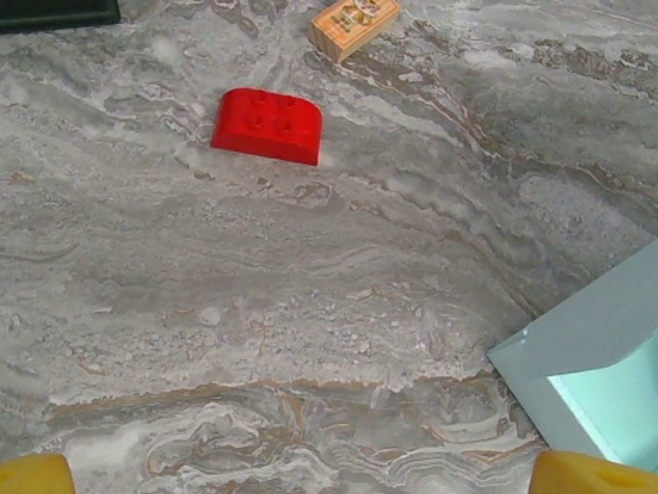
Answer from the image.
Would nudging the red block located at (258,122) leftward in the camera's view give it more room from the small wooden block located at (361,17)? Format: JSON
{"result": "yes"}
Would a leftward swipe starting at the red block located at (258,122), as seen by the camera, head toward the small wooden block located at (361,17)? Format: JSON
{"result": "no"}
